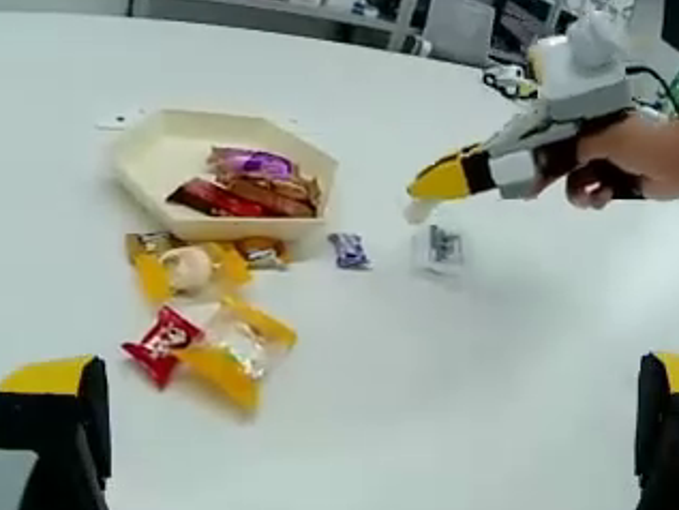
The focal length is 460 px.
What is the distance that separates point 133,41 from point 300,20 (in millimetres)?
2206

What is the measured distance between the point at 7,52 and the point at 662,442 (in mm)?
835

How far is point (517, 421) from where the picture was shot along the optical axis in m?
0.270

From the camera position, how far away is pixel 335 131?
60.1cm

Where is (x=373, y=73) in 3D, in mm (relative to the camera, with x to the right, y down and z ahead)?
(74, -403, 955)

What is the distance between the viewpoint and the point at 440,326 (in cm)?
33.3

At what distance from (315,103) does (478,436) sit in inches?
21.82

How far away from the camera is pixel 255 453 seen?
218mm

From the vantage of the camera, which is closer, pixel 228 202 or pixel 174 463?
pixel 174 463

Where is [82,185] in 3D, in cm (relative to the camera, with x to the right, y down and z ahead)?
(-22.6, -5.0, 34.9)

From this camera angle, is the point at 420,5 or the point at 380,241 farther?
the point at 420,5

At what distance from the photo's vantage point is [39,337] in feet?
0.733

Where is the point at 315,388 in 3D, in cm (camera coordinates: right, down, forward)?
(-1.5, 8.0, 26.2)

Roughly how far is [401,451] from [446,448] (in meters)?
0.028

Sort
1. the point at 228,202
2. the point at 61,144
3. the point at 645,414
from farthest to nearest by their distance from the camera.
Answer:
the point at 61,144 → the point at 228,202 → the point at 645,414

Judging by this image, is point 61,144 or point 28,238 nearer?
point 28,238

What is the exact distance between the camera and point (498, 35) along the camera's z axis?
11.563 ft

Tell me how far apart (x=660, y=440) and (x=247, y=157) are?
1.316 feet

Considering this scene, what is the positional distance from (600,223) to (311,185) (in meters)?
0.435

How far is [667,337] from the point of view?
1.230ft

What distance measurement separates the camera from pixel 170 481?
19.0cm

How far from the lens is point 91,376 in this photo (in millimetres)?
103

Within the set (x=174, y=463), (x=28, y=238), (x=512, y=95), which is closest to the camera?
(x=174, y=463)
